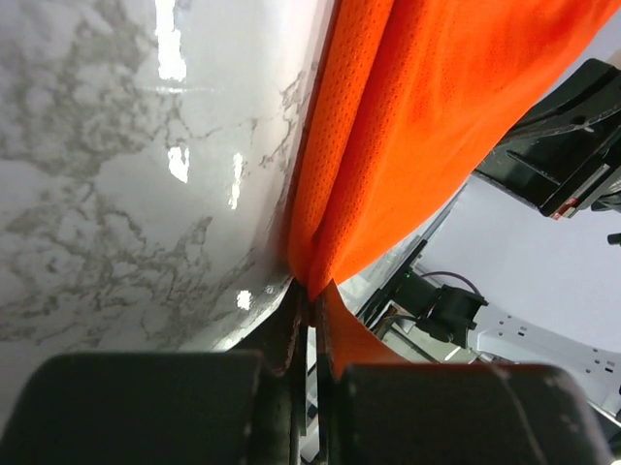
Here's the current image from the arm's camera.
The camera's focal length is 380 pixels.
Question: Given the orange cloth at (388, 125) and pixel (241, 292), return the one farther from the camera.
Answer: pixel (241, 292)

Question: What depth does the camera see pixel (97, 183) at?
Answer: approximately 49 mm

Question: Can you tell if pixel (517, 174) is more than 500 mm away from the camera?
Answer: no

